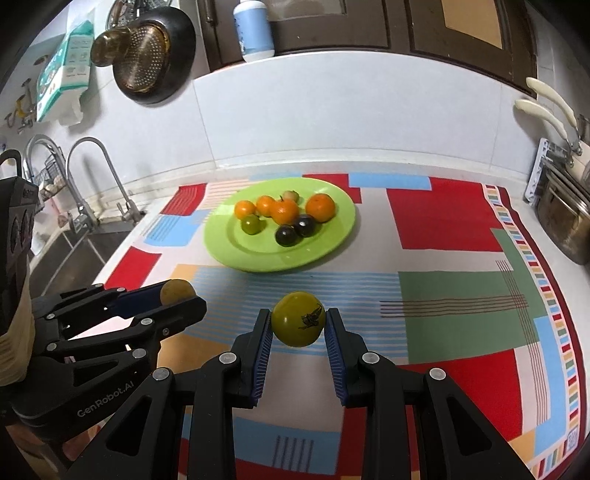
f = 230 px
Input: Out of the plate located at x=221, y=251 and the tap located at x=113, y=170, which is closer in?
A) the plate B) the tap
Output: A
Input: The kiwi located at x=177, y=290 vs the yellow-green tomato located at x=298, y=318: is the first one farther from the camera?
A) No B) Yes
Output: B
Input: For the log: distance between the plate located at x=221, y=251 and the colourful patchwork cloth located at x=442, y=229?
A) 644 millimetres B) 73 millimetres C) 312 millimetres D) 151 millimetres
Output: C
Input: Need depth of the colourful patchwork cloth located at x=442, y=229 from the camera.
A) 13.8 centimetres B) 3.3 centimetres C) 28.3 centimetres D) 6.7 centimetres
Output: C
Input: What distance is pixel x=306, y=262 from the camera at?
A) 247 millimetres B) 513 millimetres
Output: A
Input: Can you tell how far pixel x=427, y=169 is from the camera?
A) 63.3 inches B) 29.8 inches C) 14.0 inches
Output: C
